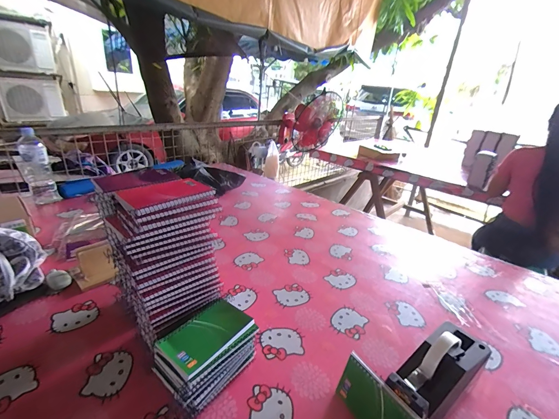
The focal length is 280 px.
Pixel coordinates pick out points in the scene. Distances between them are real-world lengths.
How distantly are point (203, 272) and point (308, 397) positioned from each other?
26.9cm

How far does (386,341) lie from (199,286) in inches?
15.40

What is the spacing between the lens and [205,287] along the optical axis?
1.663ft

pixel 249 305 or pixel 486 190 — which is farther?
pixel 486 190

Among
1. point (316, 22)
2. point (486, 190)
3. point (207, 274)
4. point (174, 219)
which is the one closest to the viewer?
point (174, 219)

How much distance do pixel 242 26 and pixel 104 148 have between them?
1.27 m

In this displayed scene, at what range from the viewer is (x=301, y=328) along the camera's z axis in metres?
0.59

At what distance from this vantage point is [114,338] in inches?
20.61

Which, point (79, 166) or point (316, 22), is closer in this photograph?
point (79, 166)

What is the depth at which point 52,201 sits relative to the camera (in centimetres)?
106.8

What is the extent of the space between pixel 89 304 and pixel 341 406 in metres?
0.54

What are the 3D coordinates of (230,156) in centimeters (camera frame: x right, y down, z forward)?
(-30.8, -33.7, 177.6)

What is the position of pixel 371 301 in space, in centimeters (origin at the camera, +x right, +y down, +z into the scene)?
(22.2, 22.3, 68.0)

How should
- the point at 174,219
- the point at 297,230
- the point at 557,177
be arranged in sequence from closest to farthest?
the point at 174,219
the point at 297,230
the point at 557,177

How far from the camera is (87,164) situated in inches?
56.01

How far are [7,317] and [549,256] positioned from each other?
2.02m

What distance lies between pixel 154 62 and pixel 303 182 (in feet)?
5.37

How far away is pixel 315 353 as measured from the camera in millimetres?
533

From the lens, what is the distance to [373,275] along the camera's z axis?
0.78 meters

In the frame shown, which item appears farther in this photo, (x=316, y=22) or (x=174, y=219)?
(x=316, y=22)

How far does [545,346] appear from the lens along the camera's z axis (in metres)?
0.59

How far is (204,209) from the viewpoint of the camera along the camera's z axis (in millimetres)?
463

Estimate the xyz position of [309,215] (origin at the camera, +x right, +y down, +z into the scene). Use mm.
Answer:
(120, 25, 1106)
